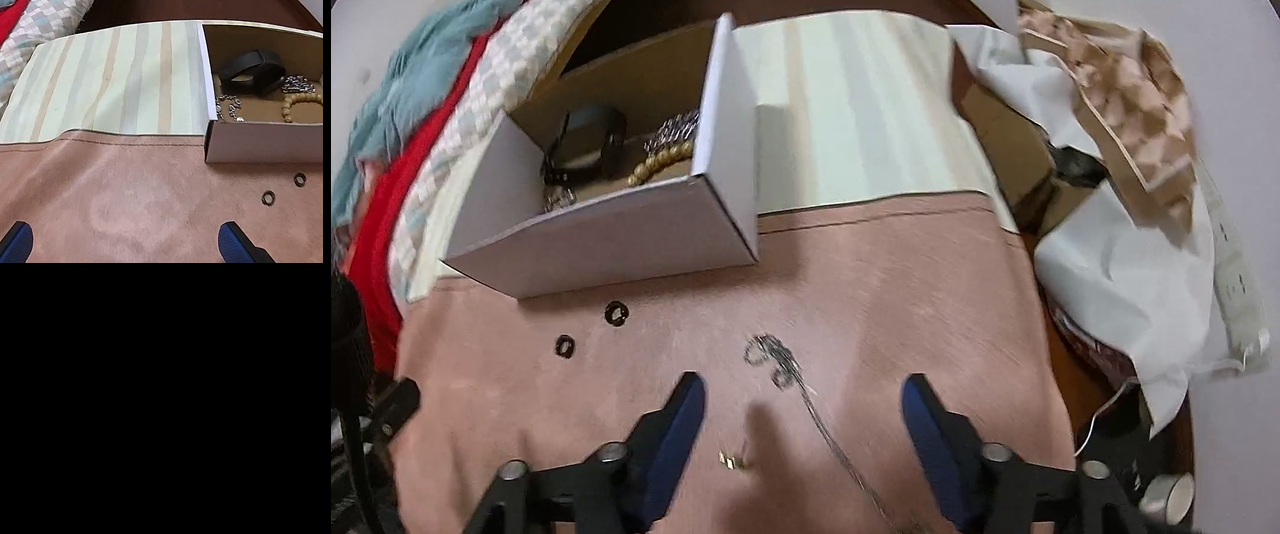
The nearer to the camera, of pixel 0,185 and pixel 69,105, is pixel 0,185.
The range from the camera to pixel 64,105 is 268 mm.
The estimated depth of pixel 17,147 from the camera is 242 mm.
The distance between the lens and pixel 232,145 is 180 mm.
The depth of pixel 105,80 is 282 mm.
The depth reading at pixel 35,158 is 224 mm.
